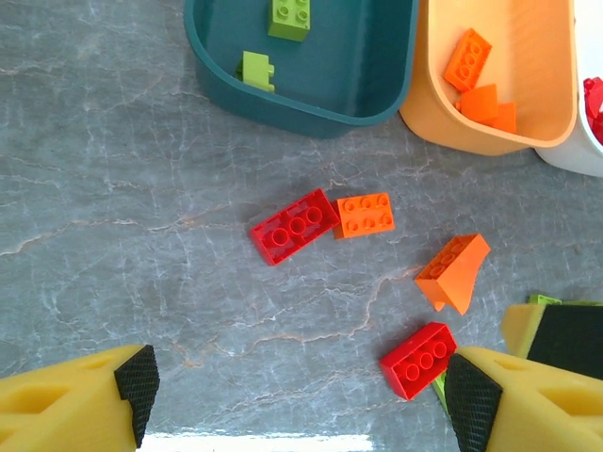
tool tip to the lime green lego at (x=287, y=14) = 29 cm
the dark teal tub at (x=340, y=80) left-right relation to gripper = right
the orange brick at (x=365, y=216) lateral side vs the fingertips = right
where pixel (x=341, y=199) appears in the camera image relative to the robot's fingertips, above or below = above
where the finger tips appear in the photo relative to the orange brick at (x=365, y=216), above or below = below
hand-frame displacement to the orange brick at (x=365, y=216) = right: 5 cm, down: 5 cm, forward: 21 cm
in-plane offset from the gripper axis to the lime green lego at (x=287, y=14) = left: 1 cm, up: 10 cm
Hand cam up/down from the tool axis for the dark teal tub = up
